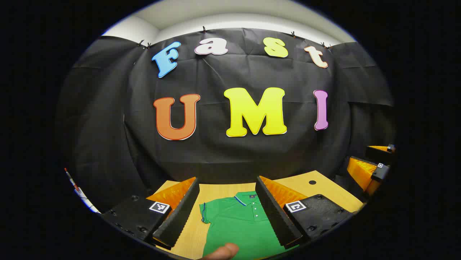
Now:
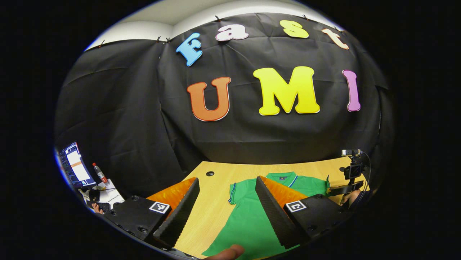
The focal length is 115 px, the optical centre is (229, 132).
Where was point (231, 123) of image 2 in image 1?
[196, 143]
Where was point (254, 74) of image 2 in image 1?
[225, 94]
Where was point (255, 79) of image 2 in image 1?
[225, 99]
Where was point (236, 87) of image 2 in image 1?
[205, 106]
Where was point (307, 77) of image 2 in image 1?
[277, 99]
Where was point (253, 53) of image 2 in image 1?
[227, 71]
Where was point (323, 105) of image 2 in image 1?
[291, 126]
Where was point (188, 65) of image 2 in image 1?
[159, 76]
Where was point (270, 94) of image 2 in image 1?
[239, 115]
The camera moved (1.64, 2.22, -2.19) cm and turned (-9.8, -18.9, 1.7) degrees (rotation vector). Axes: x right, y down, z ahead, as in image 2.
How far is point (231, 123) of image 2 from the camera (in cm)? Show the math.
Same point in image 1: (196, 143)
Lens distortion: small
Without the rotation = (196, 143) rotated by (9.8, 18.9, -1.7) degrees = (235, 123)
Shift in x = 235 - 231 = 4 px, too small to triangulate
Estimated depth ≈ 67.9 cm
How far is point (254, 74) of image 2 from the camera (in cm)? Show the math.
Same point in image 1: (225, 94)
Lens distortion: too large to triangulate
Estimated depth ≈ 55.1 cm
